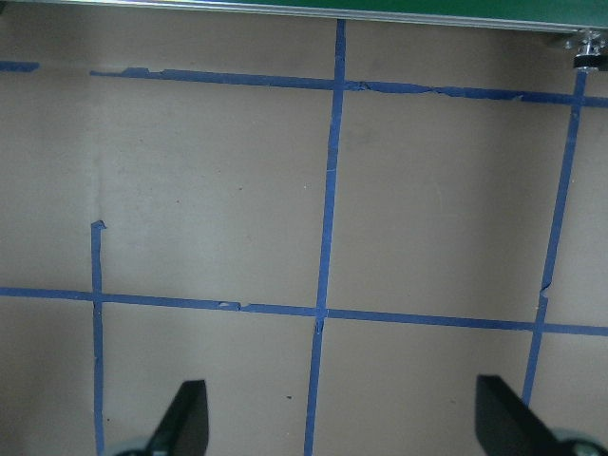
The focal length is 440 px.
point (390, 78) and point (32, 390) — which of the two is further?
point (32, 390)

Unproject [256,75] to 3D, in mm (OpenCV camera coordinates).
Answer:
(-51, -152, 438)

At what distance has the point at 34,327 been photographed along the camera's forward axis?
49.2 cm

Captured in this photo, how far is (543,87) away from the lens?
436 millimetres

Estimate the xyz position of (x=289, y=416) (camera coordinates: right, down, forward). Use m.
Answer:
(-0.022, 0.219, 0.508)

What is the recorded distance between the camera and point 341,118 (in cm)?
44.5

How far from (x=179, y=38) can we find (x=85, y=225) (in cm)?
21.9

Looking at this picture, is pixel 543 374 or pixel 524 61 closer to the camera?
pixel 524 61

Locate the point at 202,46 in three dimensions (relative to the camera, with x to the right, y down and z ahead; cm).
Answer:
(-10.4, -17.9, 43.4)

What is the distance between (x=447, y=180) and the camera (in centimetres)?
45.5

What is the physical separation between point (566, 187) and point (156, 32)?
1.457ft

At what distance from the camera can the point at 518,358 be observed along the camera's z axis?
1.608 feet

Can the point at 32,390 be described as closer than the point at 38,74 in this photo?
No

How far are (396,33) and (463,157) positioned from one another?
0.139 meters

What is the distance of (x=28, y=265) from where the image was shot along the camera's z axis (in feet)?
1.571

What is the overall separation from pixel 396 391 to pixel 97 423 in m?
0.351

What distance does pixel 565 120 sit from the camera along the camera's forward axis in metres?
0.441

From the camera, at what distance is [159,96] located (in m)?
0.443

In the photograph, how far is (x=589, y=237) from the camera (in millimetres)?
463

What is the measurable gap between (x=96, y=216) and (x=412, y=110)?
0.348 metres

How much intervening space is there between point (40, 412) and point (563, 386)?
23.82 inches
